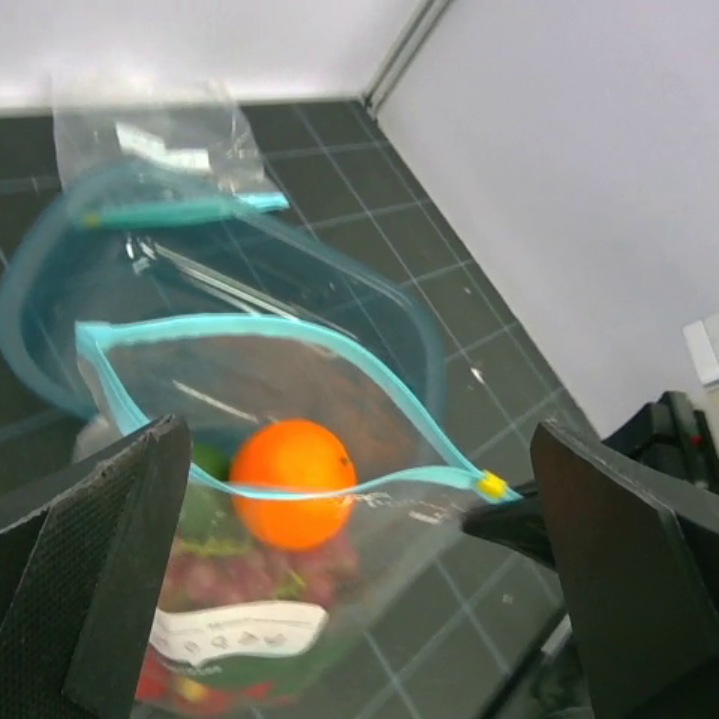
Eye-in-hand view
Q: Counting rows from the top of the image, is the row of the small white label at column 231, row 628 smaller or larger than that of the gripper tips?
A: Larger
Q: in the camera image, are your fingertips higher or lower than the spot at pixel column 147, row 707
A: Higher
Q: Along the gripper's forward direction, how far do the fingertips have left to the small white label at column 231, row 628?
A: Around 1.0 cm
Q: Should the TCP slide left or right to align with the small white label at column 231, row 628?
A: Left
